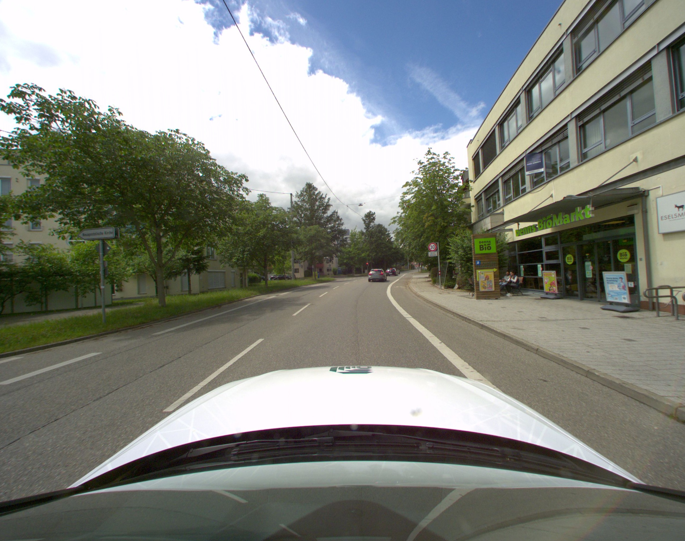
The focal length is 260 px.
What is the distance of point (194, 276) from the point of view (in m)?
26.3

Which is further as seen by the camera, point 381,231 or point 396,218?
point 381,231

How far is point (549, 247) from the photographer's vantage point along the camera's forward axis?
11667 mm

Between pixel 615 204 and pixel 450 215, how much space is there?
9576 mm

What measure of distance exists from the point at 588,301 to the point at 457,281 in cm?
711

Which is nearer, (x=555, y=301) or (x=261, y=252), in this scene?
(x=555, y=301)

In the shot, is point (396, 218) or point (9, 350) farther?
point (396, 218)

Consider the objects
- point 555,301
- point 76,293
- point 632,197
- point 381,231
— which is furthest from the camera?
point 381,231

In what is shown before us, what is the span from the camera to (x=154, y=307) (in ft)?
39.4

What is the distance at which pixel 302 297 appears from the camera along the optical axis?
15.1 meters

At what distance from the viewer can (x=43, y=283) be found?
48.7 ft

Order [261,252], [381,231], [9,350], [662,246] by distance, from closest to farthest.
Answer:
[9,350] → [662,246] → [261,252] → [381,231]

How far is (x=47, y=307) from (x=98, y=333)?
12867 mm

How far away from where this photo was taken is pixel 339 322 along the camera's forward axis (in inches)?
293

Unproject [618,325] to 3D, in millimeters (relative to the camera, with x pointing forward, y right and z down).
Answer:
(6135, 6495, 1326)

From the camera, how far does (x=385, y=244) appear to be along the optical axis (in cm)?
7129

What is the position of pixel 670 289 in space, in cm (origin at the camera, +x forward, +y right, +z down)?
(676, 850, 54)

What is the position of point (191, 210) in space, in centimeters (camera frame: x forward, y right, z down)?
(1209, -735, -271)

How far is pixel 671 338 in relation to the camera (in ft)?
16.2

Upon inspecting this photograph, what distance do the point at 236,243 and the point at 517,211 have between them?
19.6 m

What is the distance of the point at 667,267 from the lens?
6.97m

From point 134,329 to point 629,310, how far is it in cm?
1503

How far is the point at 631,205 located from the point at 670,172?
1110 mm
